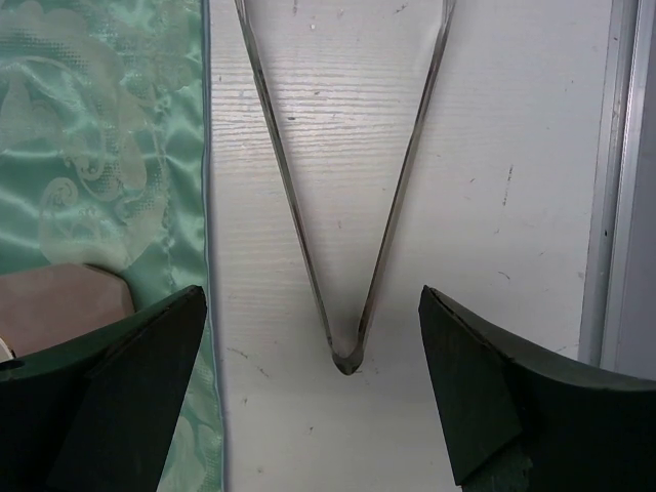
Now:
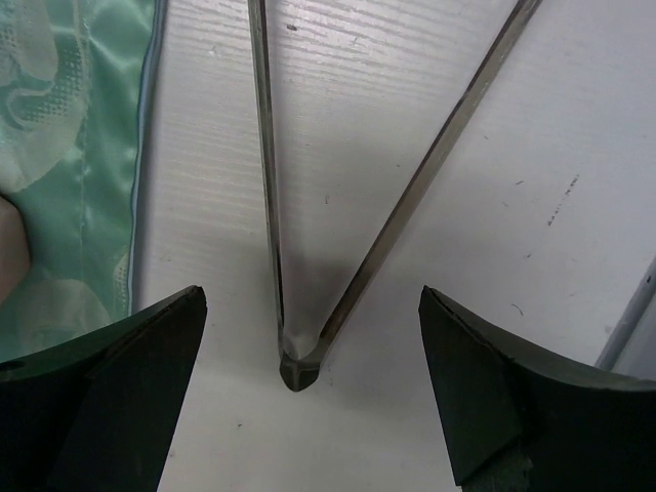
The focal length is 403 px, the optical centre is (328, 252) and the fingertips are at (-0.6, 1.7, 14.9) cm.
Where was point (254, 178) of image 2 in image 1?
[287, 222]
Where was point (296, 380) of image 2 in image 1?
[349, 371]
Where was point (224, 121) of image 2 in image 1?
[259, 188]
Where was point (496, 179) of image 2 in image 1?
[455, 182]
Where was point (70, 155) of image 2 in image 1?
[159, 234]
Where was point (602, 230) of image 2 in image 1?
[544, 199]
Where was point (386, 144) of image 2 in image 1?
[371, 176]
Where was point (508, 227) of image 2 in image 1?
[475, 213]
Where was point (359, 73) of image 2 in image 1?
[341, 135]
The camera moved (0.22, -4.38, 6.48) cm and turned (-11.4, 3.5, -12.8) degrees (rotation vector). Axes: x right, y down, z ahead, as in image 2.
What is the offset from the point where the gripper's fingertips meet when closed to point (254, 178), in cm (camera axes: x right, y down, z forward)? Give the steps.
Match in image 1: (287, 222)
Lens distortion: small
Corrected for the turn = (287, 222) rotated by (11.4, -3.5, 12.8) degrees = (277, 127)
Disparity in y = 127 - 178 = -51 px
Pixels from centre = 127 - 252 = -125 px
Depth = (focal length * move down - pixels from centre * move ahead) / disparity = (403 * (-4.38) - (-125) * 6.48) / (-51) = (-1765.14 - (-810)) / (-51) = -955.14 / (-51) = 18.7 cm
Right of the camera = (x - centre x) * depth / focal length = (254 - 328) * 18.7 / 403 = -3.4 cm
Down from the camera = (y - centre y) * depth / focal length = (178 - 252) * 18.7 / 403 = -3.4 cm
Offset = (right, down, depth) - fingertips = (-3.4, -3.4, 18.7) - (-0.6, 1.7, 14.9) = (-2.8, -5.1, 3.8) cm
Between the fingers? no
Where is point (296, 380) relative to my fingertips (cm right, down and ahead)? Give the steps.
Match in image 1: (349, 371)
Lens distortion: small
Corrected for the turn = (349, 371) rotated by (11.4, -3.5, 12.8) degrees = (307, 287)
Disparity in y = 287 - 380 = -93 px
Pixels from centre = 287 - 252 = 35 px
Depth = (focal length * move down - pixels from centre * move ahead) / disparity = (403 * (-4.38) - 35 * 6.48) / (-93) = (-1765.14 - 226.8) / (-93) = -1991.94 / (-93) = 21.4 cm
Right of the camera = (x - centre x) * depth / focal length = (296 - 328) * 21.4 / 403 = -1.7 cm
Down from the camera = (y - centre y) * depth / focal length = (380 - 252) * 21.4 / 403 = 6.8 cm
Offset = (right, down, depth) - fingertips = (-1.7, 6.8, 21.4) - (-0.6, 1.7, 14.9) = (-1.1, 5.1, 6.5) cm
Between the fingers? no
